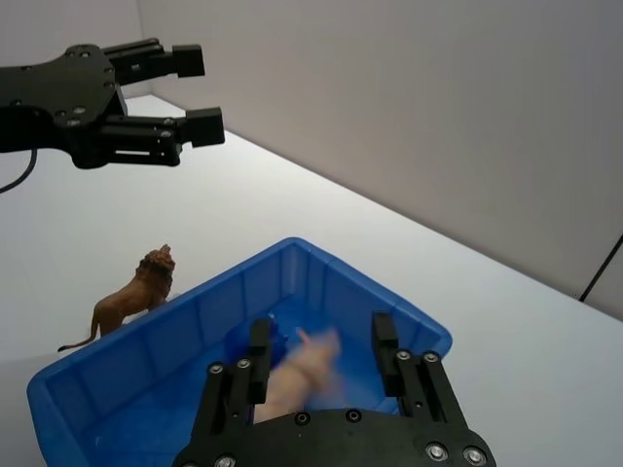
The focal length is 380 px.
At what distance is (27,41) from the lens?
722 millimetres

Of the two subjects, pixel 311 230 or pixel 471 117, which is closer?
pixel 471 117

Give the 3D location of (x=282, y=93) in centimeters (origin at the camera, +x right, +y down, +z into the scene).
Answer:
(-4.4, -23.4, 63.8)

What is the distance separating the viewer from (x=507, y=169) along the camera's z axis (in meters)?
0.442

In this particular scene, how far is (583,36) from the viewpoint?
351mm

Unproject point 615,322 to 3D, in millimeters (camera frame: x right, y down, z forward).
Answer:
(329, 95, 407)

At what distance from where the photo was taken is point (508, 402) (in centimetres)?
32.7

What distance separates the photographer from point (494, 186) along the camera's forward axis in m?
0.460

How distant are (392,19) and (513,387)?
1.402 ft

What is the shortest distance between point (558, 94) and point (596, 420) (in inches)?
11.92

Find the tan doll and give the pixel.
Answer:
(306, 370)

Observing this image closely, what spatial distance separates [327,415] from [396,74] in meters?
0.472

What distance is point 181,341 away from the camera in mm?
317

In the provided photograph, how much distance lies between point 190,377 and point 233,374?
206mm

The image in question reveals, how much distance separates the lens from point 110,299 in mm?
329

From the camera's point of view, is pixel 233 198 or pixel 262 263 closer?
pixel 262 263

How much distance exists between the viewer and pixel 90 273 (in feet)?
1.411

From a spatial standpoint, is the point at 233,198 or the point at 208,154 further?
the point at 208,154
